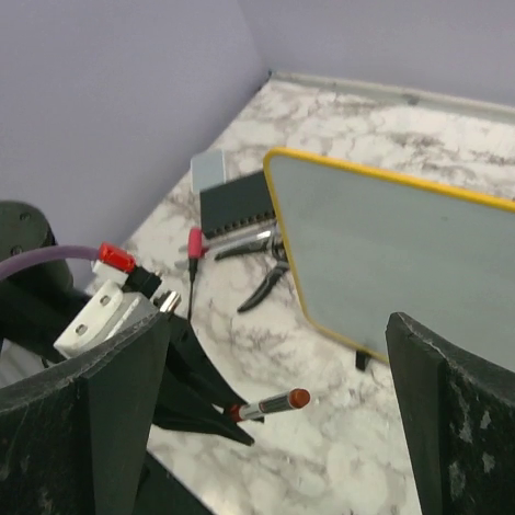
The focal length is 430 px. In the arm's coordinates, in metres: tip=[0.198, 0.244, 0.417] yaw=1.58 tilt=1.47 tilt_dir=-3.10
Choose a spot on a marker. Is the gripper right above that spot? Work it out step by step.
Marker: at (290, 400)
Where the gripper would land: (395, 479)
Gap right in the picture ≈ -0.026 m
Gap up in the picture ≈ 0.004 m
Picture right, in the arm's axes = (cos(yaw), sin(yaw)) = (cos(1.58), sin(1.58)) = (-0.009, 1.000)
Picture up, in the arm's axes = (-sin(yaw), cos(yaw)) = (-1.000, -0.009)
Move = gap right × picture right + gap up × picture up = -0.026 × (-0.009, 1.000) + 0.004 × (-1.000, -0.009) = (-0.004, -0.026) m
New position = tip + move = (0.198, 0.244) + (-0.004, -0.026) = (0.194, 0.218) m
Length of the move = √((-0.004)² + (-0.026)²) = 0.026 m
Lined up (within 0.02 m)? 0.026 ≥ 0.02, so no
